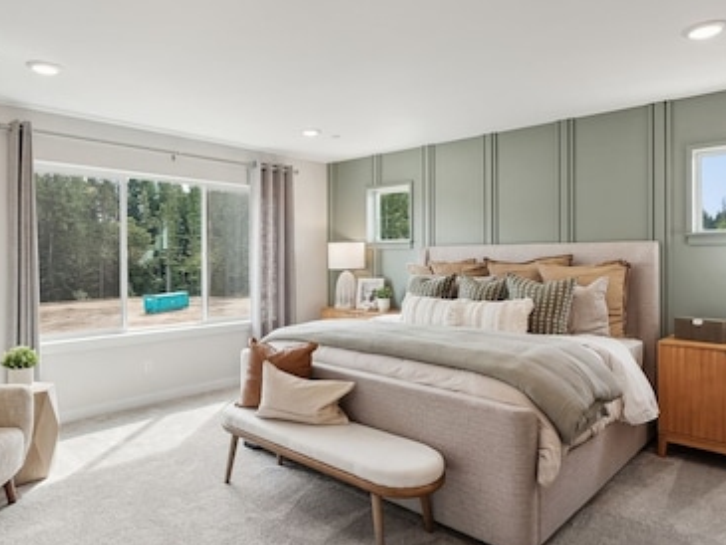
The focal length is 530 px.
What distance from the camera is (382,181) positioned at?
221 inches

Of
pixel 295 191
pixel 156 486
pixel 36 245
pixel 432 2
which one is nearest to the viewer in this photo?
pixel 432 2

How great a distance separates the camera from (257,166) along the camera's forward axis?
521 cm

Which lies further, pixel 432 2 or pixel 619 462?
pixel 619 462

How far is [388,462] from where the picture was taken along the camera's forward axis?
2266 mm

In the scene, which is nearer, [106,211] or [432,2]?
[432,2]

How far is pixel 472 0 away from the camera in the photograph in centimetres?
226

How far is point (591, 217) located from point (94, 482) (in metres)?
3.89

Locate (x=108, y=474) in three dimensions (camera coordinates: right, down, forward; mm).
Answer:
(-1518, 1194, 3088)

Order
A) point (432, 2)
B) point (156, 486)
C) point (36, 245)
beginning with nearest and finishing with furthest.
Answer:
point (432, 2)
point (156, 486)
point (36, 245)

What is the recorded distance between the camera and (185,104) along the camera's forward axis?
146 inches

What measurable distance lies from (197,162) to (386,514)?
11.6 ft

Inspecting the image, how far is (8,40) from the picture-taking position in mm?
2573

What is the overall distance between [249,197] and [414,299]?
2232 mm

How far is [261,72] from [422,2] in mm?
1196

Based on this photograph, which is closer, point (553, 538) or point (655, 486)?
point (553, 538)

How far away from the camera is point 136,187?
453cm

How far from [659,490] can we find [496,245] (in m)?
2.27

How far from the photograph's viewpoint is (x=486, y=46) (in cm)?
278

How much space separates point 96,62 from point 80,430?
260 centimetres

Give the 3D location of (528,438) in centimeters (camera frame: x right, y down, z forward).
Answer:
(68, 68, 223)

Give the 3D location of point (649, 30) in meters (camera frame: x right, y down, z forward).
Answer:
(1.38, -1.18, 2.61)

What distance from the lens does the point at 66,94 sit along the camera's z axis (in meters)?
3.47
